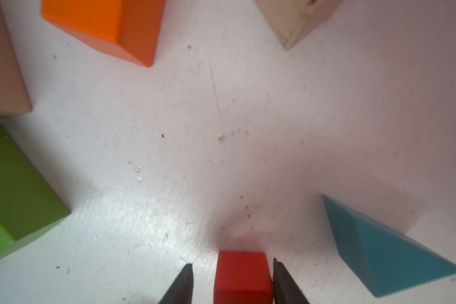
How far ahead of the fingertips, along the approach axis, is the plain wood block @ (295, 20)? Answer: 0.030 m
Gripper needs to face the plain wood block @ (295, 20). What's the shift across and up/down? Answer: 0.023 m to the right; 0.104 m up
How far does the hand need to go straight ahead to be even with the orange brick @ (101, 25)? Answer: 0.024 m
In the wrist image, what vertical offset does the teal triangle @ (382, 254) have from the end effector's pointing axis? Answer: 0.018 m up
Looking at this frame, how far are the fingertips from the small red block @ (241, 277)? Answer: 0.011 m
